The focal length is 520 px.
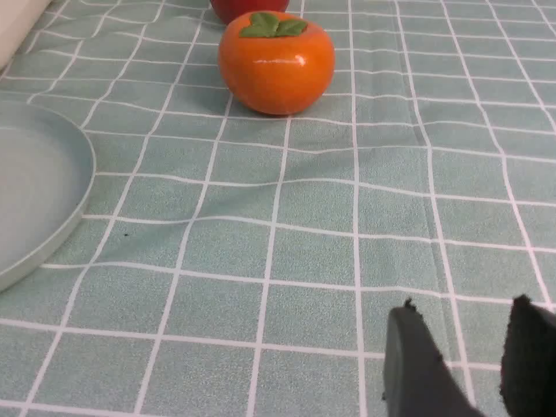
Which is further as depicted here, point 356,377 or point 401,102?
point 401,102

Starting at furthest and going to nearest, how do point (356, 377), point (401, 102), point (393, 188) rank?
1. point (401, 102)
2. point (393, 188)
3. point (356, 377)

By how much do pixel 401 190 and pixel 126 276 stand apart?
6.77 inches

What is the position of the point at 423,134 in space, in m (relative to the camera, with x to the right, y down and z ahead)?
(0.103, -0.053, 0.377)

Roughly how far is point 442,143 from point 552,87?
132mm

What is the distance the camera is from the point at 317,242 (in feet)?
0.965

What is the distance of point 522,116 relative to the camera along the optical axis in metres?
0.396

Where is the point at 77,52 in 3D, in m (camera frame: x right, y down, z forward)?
(-0.178, -0.138, 0.466)

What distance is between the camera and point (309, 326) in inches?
9.98

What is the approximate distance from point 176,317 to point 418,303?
0.120m

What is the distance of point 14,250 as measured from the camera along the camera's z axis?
0.934 feet

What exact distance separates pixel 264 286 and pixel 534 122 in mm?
248

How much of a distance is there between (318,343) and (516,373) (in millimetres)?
146

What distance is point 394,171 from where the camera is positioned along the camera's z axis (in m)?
0.341

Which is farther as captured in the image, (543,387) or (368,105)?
(368,105)

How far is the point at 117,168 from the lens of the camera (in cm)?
34.5

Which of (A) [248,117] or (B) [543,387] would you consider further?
(A) [248,117]

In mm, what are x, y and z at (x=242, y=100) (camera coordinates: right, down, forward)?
(-26, -79, 387)

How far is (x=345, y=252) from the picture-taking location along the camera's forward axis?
28.9 cm

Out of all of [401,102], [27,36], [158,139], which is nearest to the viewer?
[158,139]

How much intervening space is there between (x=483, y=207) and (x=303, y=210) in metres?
0.107

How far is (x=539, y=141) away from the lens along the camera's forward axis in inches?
14.63

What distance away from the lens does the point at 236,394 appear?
0.744ft
